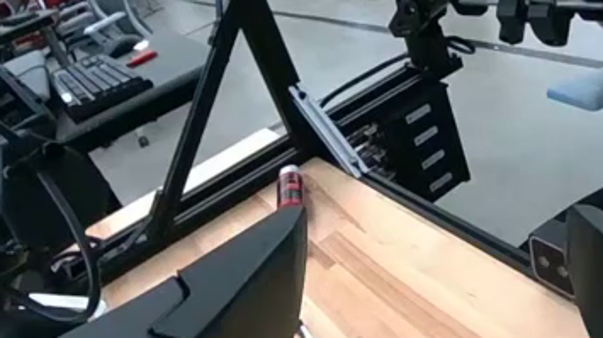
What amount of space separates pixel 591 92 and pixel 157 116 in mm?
813

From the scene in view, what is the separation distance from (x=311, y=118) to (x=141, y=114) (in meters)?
0.524

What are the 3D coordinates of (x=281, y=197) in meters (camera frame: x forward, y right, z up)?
(0.661, -0.021, -0.033)

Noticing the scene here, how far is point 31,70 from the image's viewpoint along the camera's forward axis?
131.0cm

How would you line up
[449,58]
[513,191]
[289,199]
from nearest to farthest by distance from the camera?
[289,199], [449,58], [513,191]

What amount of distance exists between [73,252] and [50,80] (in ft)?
2.184

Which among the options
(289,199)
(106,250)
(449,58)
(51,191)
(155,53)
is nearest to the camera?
(51,191)

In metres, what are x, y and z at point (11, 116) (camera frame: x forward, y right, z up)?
(0.424, -0.203, 0.039)

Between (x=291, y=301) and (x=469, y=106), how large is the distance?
2.492m

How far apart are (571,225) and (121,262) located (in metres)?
0.663

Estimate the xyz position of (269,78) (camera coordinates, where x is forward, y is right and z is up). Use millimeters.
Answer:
(719, -39, 117)

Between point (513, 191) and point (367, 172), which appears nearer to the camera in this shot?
point (367, 172)

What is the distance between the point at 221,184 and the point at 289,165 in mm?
94

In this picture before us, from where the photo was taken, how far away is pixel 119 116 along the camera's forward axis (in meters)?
1.118

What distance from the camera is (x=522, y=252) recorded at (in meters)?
0.463

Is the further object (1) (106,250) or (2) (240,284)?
(1) (106,250)

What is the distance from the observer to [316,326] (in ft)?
1.633

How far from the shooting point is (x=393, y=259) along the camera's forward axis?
530mm

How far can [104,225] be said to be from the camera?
82.2 cm

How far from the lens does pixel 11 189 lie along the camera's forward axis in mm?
371

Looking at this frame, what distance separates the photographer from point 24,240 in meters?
0.377

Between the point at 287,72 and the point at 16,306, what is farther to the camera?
the point at 287,72

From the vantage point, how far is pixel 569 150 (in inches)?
74.13
